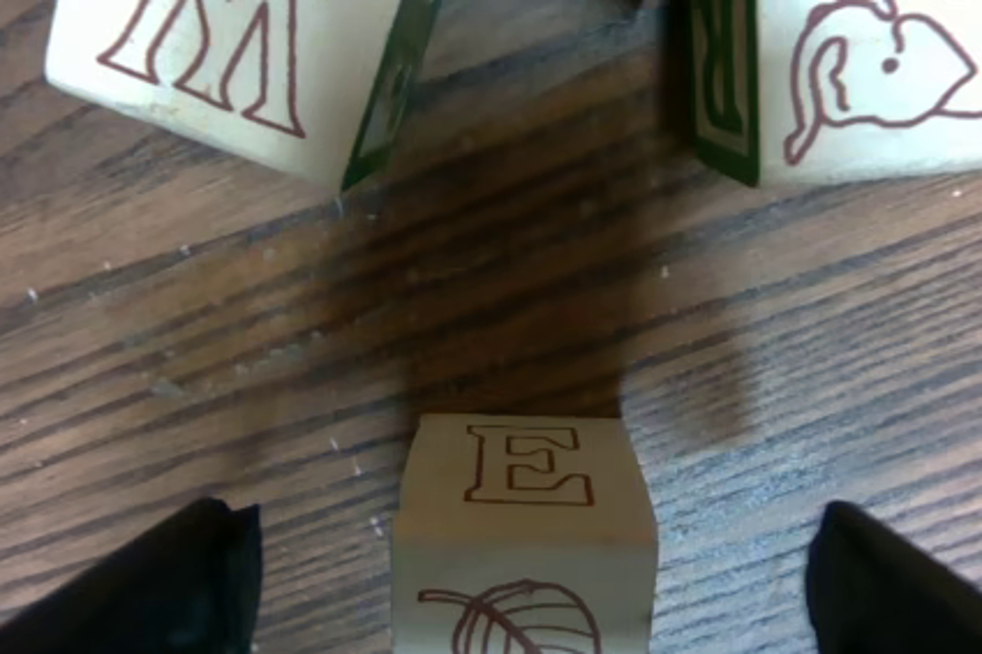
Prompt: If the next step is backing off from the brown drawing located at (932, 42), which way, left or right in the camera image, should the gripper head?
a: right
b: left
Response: b: left

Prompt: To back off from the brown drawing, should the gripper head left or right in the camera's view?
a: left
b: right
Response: a: left

